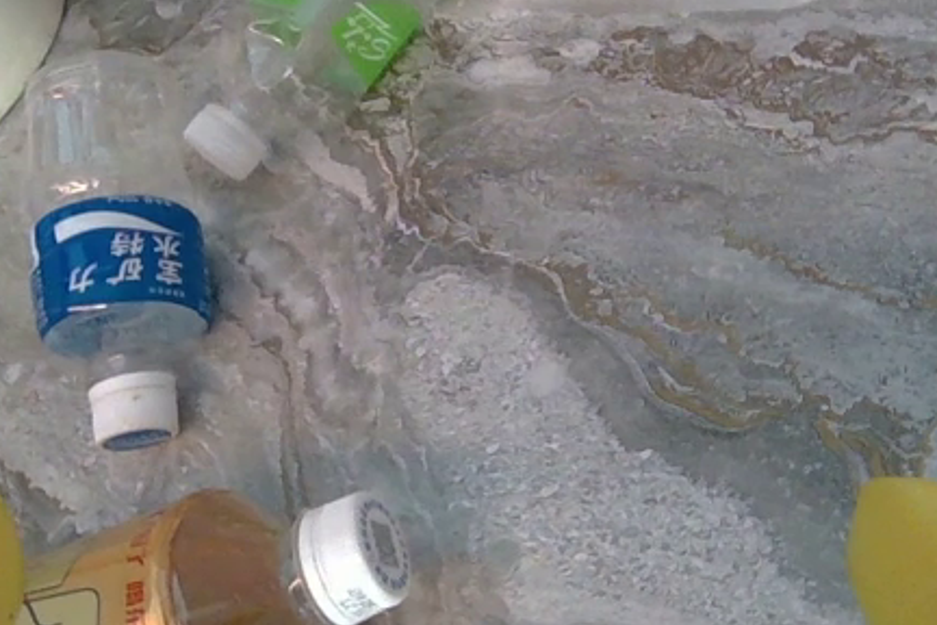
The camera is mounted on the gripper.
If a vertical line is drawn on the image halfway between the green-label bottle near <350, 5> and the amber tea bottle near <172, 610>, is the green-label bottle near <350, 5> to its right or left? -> right
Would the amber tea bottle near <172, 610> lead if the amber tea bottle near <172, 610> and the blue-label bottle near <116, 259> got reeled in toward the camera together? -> yes
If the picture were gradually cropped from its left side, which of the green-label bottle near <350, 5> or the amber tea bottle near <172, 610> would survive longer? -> the green-label bottle
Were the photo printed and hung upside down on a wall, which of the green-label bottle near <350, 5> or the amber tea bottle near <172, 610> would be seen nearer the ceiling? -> the amber tea bottle
